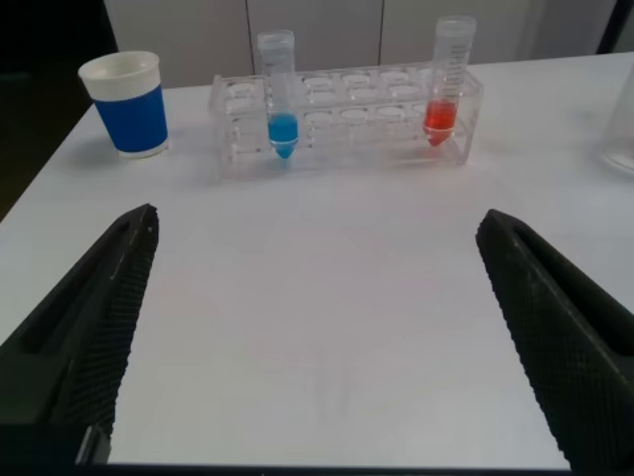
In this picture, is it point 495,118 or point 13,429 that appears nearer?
point 13,429

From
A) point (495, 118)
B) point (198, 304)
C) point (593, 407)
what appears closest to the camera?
point (593, 407)

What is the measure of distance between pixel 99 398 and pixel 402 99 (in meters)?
0.375

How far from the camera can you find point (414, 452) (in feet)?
0.721

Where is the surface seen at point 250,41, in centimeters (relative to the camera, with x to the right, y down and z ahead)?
(-20.7, -60.5, 129.7)

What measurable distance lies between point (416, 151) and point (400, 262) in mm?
150

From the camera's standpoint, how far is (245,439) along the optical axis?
22.4 centimetres

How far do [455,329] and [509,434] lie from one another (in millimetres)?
66

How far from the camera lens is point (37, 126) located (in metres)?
2.159

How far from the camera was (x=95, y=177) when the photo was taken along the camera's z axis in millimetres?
418

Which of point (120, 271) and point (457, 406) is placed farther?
point (457, 406)

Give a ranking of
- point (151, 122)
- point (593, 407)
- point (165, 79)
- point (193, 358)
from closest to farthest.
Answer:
point (593, 407) → point (193, 358) → point (151, 122) → point (165, 79)

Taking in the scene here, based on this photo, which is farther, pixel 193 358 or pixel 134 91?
pixel 134 91

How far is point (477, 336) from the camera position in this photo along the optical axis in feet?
0.897

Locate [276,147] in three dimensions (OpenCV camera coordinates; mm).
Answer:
(-38, -85, 400)

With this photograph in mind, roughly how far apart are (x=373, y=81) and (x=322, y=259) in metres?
0.192

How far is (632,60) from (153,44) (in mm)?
1047

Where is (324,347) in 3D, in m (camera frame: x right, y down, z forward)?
(0.004, 0.068, 0.267)

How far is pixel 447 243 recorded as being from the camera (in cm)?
33.8

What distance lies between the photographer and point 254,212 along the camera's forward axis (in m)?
0.371

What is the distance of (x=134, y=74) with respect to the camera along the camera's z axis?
382 millimetres

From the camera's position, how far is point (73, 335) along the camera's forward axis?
72 millimetres

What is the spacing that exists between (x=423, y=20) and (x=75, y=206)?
44.75 inches
